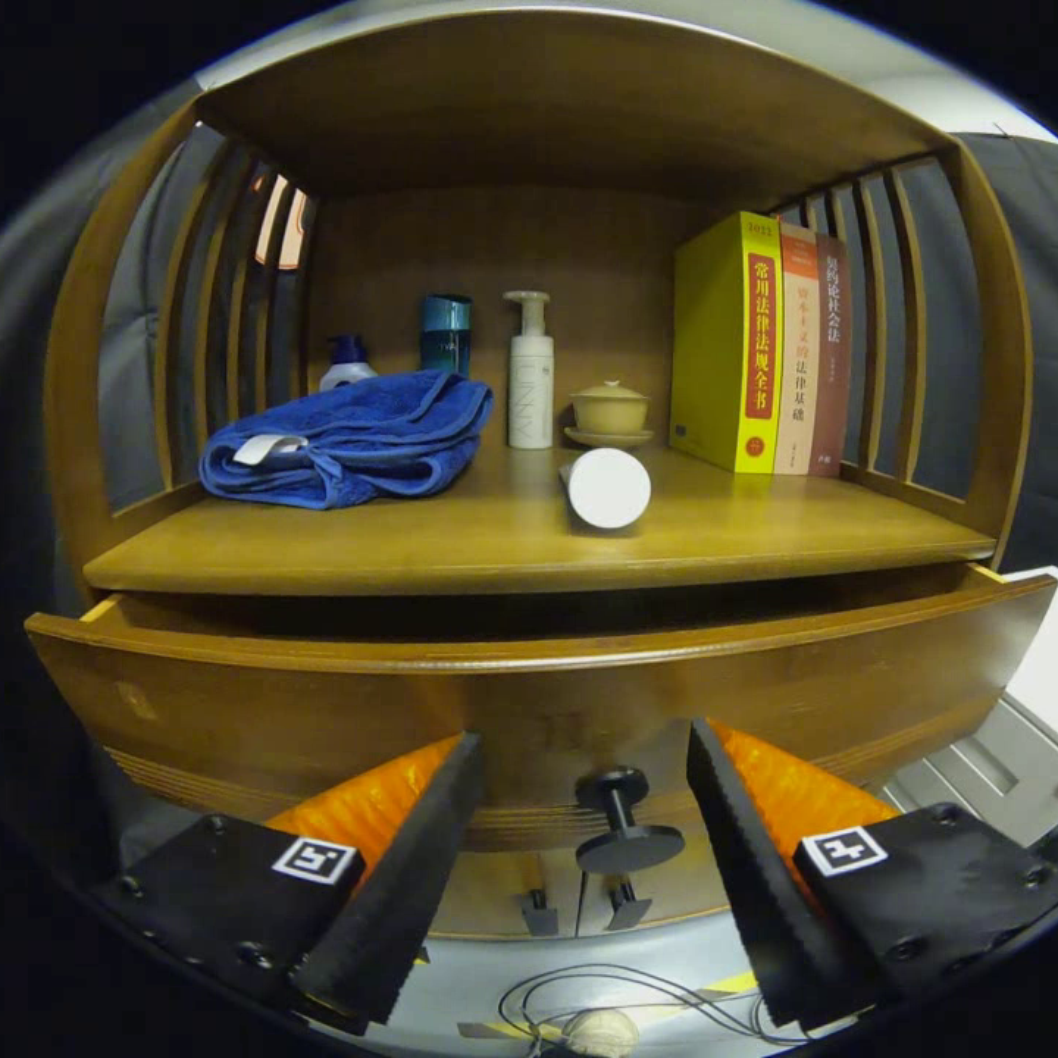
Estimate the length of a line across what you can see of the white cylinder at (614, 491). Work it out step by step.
True size ≈ 4.0 cm
Edge pixels: (563, 491), (650, 491)
Size in pixels = 650 - 563 = 87 px
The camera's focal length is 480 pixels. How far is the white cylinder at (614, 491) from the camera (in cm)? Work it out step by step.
Depth = focal length × true size / size in pixels = 480 × 4.0 / 87 = 22.1 cm
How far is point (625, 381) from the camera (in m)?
0.497
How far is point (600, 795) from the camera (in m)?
0.140
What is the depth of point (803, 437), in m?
0.385
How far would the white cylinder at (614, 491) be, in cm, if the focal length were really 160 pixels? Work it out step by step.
Depth = focal length × true size / size in pixels = 160 × 4.0 / 87 = 7.4 cm
